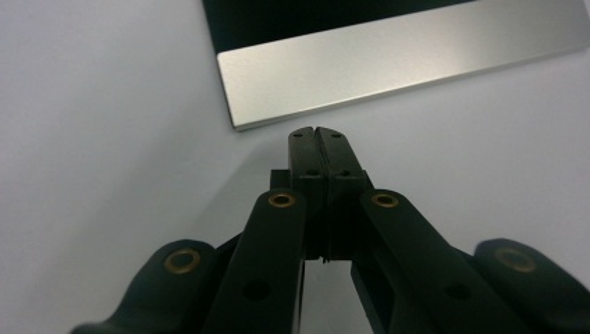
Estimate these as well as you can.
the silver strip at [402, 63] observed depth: 12.4 cm
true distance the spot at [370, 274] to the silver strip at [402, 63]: 8.9 cm
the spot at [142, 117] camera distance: 11.3 cm
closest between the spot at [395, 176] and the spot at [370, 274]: The spot at [370, 274]
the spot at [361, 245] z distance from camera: 8.0 cm
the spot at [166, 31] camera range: 11.7 cm
